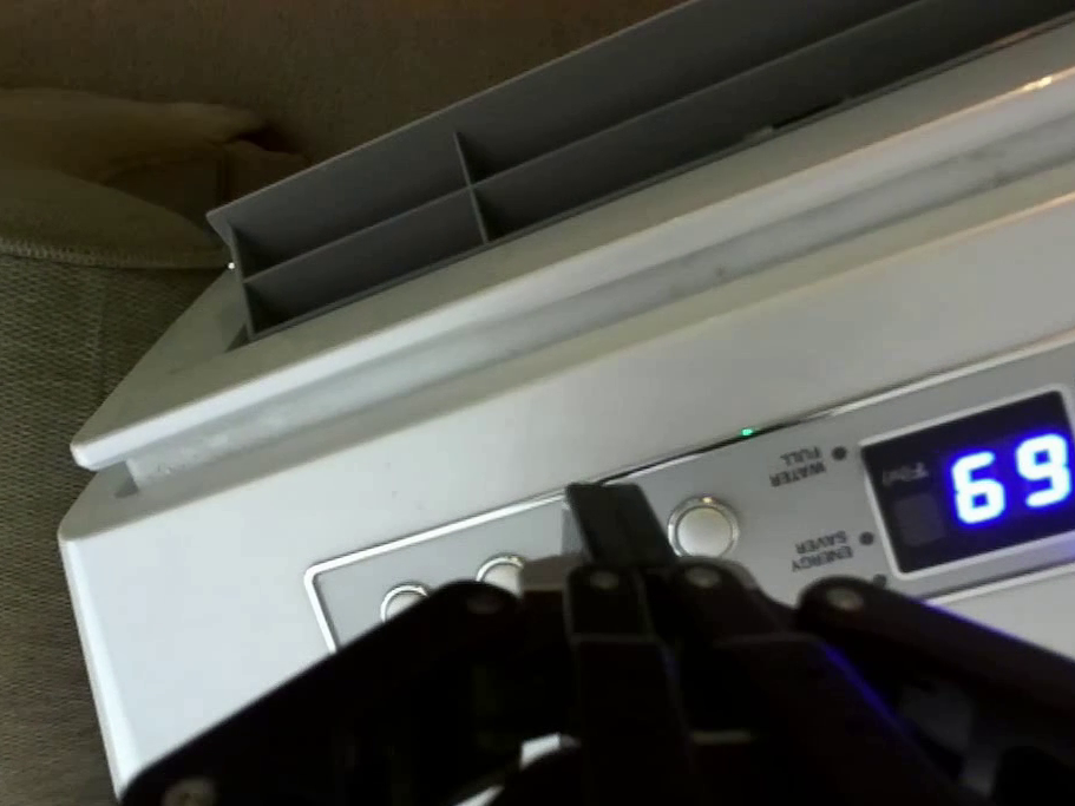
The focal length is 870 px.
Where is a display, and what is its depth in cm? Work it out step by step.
Position in the image: (981, 482)
Edge pixels: (960, 418), (998, 549)
Size in the image = sqrt((998 - 960)^2 + (549 - 418)^2) = 136 px
True size ≈ 3.1 cm
Depth = focal length * true size / size in the image = 870 * 3.1 / 136 = 19.8 cm
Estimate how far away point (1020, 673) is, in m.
0.104
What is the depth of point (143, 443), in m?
0.237
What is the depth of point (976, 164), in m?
0.187
